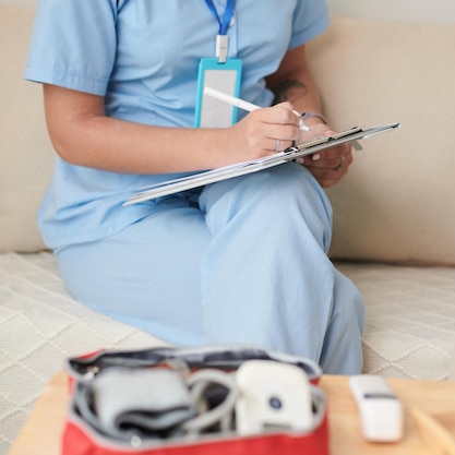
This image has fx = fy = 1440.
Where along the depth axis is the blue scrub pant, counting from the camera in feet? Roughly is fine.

The depth is 5 feet.

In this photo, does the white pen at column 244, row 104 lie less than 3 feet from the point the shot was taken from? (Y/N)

N

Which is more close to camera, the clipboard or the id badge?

Closer: the clipboard

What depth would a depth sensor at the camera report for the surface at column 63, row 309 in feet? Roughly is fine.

6 feet.

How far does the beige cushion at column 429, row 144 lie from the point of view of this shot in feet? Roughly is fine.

I'd say 6 feet.

